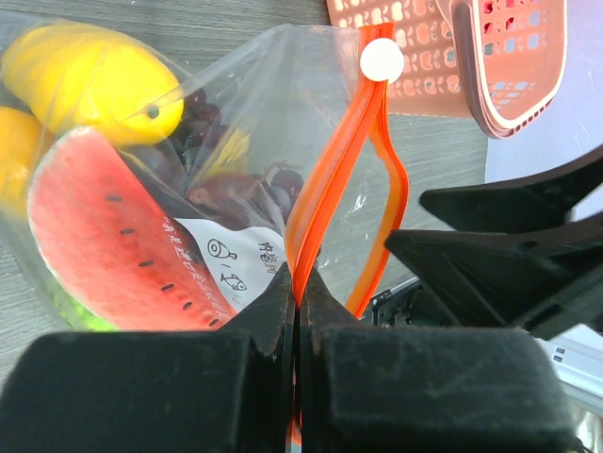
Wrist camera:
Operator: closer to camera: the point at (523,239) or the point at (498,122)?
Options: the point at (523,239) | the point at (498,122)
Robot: the point at (523,239)
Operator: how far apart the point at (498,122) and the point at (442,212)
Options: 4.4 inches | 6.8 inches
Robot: 4.4 inches
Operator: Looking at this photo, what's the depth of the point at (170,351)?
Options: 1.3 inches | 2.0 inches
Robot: 1.3 inches
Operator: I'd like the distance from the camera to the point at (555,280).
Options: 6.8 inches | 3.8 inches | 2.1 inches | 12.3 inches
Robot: 6.8 inches
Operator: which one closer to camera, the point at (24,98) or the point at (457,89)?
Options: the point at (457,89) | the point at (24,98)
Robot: the point at (24,98)
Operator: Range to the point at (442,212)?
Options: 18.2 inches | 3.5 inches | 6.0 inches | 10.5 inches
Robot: 10.5 inches
